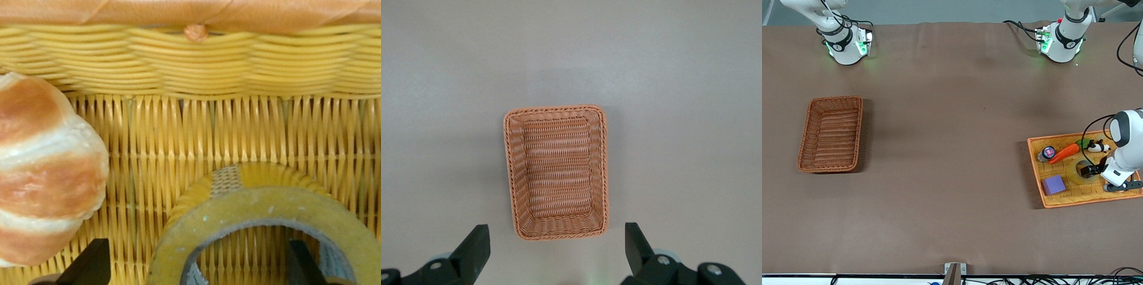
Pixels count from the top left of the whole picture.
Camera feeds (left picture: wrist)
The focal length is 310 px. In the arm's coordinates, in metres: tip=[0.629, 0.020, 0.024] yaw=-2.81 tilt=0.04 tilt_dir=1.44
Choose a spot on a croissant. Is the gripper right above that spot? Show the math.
Croissant: pixel (30, 161)
Going straight down, the gripper lands at: (198, 259)
Error right in the image ≈ -0.069 m
Error up in the image ≈ 0.059 m
Image right, in the arm's axes = (cos(yaw), sin(yaw)) = (cos(-2.81), sin(-2.81)) = (-0.946, -0.326)
Image up, in the arm's axes = (-sin(yaw), cos(yaw)) = (0.326, -0.946)
Move = error right × image right + error up × image up = -0.069 × (-0.946, -0.326) + 0.059 × (0.326, -0.946) = (0.085, -0.033) m
Goal = tip + move = (0.629, 0.020) + (0.085, -0.033) = (0.714, -0.013) m
Distance to move = √(0.085² + (-0.033)²) = 0.091 m
Lined up (within 0.02 m)? 0.091 ≥ 0.02, so no
